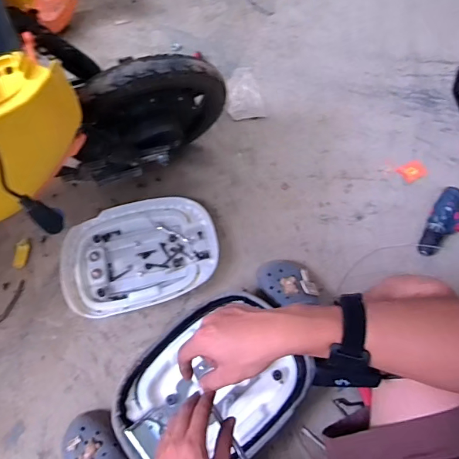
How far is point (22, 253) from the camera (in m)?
0.969
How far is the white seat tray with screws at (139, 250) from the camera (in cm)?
93.8
